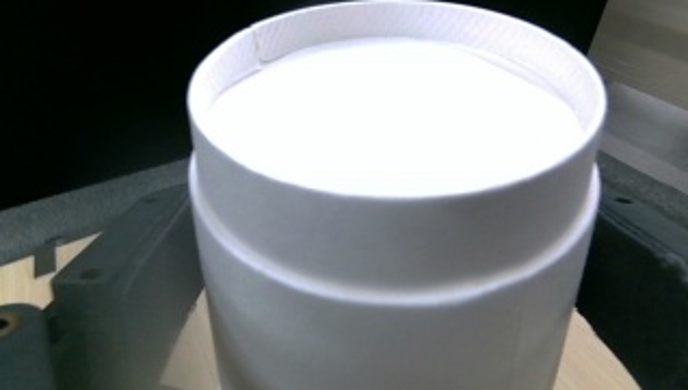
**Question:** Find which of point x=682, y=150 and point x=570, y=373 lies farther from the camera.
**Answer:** Point x=682, y=150

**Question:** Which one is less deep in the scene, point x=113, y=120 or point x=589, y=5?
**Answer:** Point x=113, y=120

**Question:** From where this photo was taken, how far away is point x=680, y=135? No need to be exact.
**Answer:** 1.7 metres

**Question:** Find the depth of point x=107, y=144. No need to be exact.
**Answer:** 1.2 metres

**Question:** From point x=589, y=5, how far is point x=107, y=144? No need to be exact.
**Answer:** 1.4 metres

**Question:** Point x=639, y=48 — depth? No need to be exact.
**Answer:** 1.5 metres

